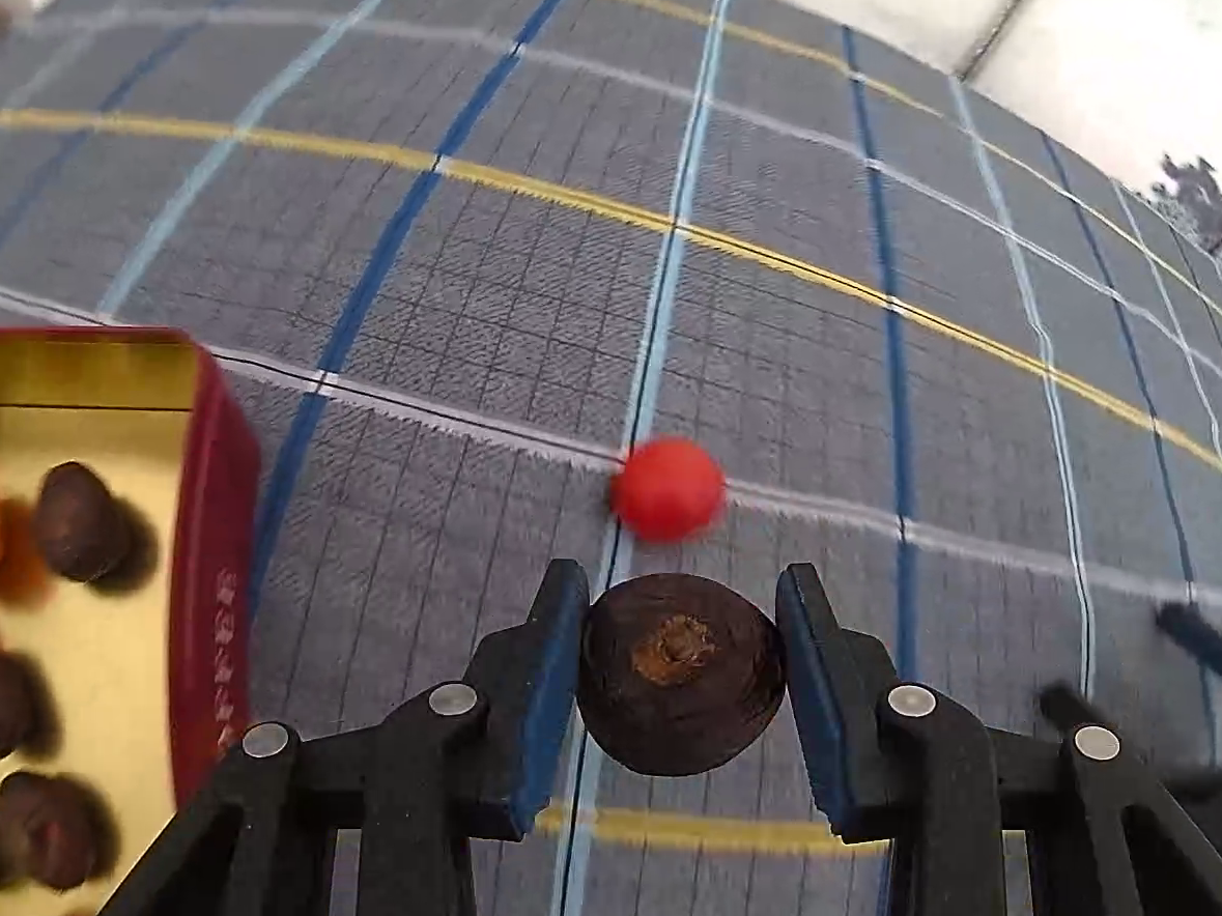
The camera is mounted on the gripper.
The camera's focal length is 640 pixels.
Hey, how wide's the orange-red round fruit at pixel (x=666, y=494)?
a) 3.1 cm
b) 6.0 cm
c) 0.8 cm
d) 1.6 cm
a) 3.1 cm
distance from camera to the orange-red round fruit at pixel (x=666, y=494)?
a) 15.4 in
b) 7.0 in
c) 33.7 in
b) 7.0 in
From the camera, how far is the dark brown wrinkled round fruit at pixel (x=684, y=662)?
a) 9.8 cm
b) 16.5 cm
a) 9.8 cm
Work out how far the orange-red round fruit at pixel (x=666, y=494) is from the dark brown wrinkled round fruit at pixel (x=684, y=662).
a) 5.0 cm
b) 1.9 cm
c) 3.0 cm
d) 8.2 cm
d) 8.2 cm
